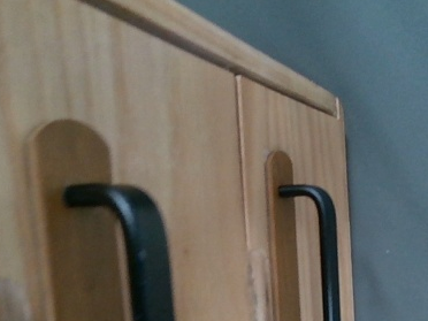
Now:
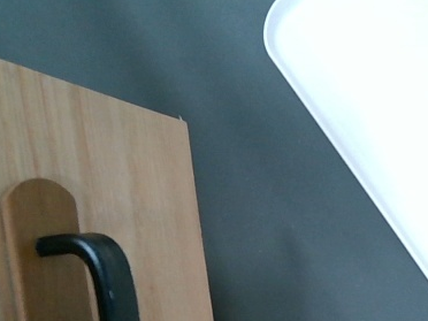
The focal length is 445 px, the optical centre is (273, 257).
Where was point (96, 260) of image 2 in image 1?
moved
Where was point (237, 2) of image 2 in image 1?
out of view
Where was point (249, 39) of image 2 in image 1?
out of view
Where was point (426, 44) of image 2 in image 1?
out of view
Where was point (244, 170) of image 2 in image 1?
out of view
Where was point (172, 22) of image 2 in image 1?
out of view
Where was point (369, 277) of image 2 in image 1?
out of view
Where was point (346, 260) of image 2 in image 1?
out of view
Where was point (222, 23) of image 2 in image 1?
out of view
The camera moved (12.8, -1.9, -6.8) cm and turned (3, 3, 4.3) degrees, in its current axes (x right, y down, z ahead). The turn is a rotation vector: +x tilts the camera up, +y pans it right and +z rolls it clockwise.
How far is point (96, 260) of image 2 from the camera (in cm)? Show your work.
Same point in image 1: it moved, so can't triangulate
Depth by eye ≈ 14.5 cm
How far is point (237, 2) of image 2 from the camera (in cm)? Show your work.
Same point in image 1: out of view, so can't triangulate
Depth by eye ≈ 40.3 cm
